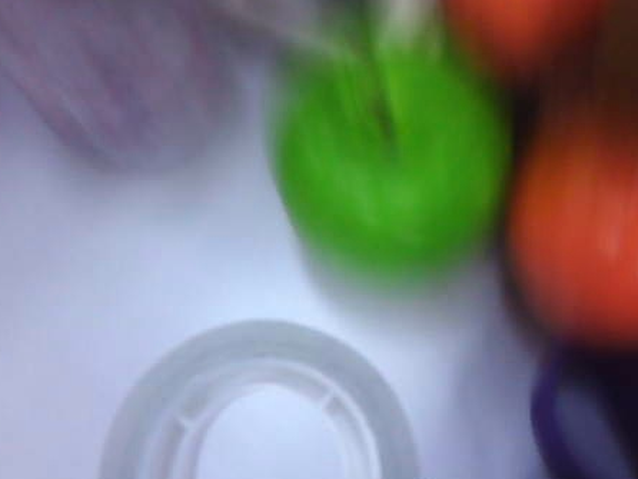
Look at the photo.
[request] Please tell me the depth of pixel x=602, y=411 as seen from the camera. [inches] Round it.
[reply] I'd say 9 inches.
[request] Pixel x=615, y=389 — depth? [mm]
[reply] 220 millimetres or so.
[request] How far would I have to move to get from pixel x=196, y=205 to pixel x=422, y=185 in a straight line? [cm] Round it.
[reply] Around 11 centimetres, point to point.
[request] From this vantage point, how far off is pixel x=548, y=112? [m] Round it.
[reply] That's 0.22 metres.
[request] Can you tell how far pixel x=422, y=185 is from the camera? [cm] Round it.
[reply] The depth is 21 centimetres.
